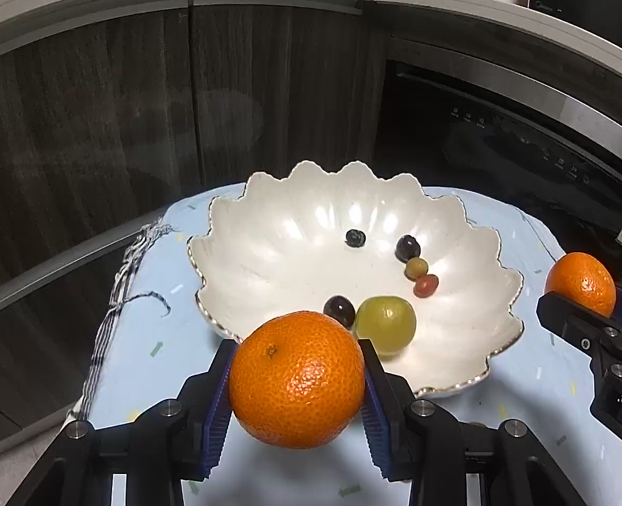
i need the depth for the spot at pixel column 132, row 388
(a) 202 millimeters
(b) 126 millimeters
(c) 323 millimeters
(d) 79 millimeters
(a)
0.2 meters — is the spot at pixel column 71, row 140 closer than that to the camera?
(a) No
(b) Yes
(a)
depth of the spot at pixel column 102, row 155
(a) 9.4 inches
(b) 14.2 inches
(b)
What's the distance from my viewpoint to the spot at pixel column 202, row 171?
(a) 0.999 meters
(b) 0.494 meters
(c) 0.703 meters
(b)
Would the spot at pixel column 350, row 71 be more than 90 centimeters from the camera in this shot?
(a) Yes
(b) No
(b)
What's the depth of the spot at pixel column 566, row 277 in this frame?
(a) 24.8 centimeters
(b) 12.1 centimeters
(b)
